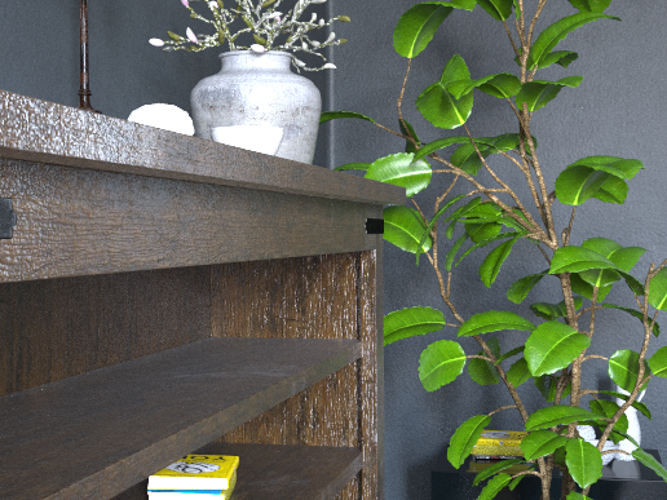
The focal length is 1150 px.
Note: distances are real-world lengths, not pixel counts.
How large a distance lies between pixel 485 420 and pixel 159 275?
3.38 feet

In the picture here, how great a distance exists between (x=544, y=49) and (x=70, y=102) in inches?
46.4

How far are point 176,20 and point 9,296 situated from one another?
99cm

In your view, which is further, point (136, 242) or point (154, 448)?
point (154, 448)

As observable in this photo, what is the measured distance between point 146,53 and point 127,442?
3.93ft

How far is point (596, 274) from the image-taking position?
2.64m

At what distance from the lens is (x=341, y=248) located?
2.05 metres

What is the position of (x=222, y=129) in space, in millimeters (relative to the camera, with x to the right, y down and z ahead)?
(-171, -186, 1766)

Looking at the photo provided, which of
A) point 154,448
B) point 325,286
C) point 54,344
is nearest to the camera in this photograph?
point 154,448

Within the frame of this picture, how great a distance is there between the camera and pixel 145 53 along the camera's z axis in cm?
227

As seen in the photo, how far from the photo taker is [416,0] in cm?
381

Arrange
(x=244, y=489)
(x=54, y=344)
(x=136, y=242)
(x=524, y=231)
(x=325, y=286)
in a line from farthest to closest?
(x=524, y=231) → (x=325, y=286) → (x=244, y=489) → (x=54, y=344) → (x=136, y=242)

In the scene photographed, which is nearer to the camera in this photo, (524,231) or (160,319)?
(160,319)

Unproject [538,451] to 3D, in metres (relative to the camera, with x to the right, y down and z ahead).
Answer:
(0.45, 0.45, 2.55)

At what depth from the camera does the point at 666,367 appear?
256 centimetres

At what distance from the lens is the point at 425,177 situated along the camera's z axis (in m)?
2.75

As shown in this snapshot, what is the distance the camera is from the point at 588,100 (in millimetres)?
3700

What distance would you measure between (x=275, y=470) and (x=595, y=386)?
1775mm

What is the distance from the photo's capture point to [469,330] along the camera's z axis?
2.71 meters

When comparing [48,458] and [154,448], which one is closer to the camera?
[48,458]

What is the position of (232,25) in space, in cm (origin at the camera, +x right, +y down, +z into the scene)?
(-25, -56, 283)

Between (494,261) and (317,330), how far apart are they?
1.43 ft

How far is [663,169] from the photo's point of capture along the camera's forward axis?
366cm
